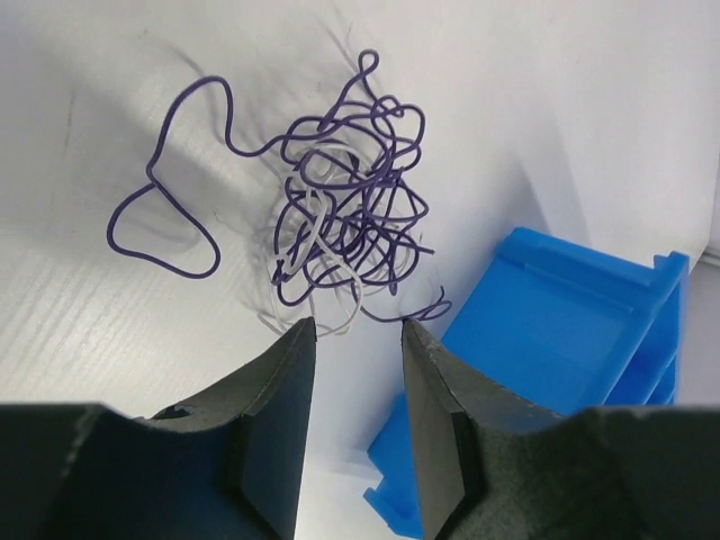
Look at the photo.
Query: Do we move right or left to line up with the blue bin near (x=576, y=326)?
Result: The blue bin near (x=576, y=326)? right.
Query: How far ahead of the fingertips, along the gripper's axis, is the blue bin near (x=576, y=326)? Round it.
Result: 3in in the pointing direction.
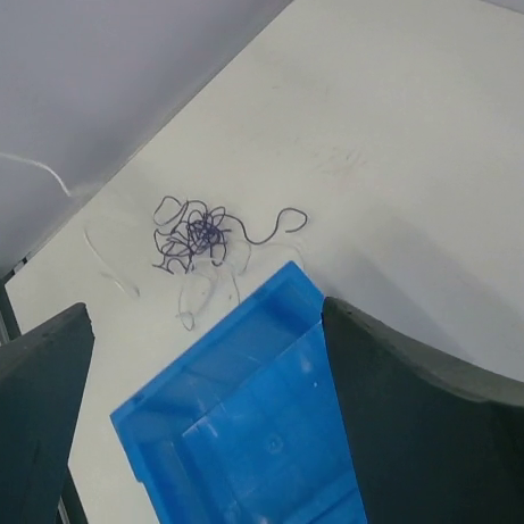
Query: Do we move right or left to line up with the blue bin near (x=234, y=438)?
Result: The blue bin near (x=234, y=438)? right.
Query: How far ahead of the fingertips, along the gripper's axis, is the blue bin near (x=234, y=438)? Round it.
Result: 2in in the pointing direction.
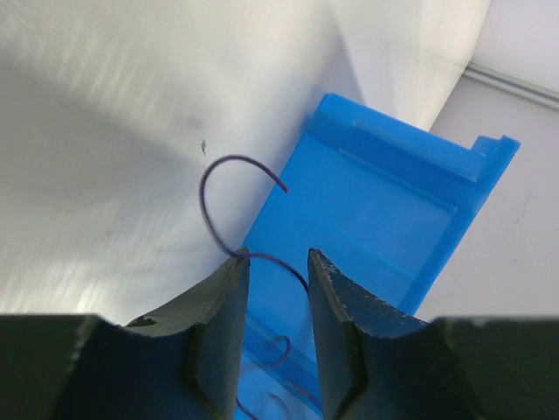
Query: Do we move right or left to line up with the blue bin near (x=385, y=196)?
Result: The blue bin near (x=385, y=196)? right.
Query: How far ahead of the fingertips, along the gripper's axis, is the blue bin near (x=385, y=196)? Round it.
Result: 2in in the pointing direction.
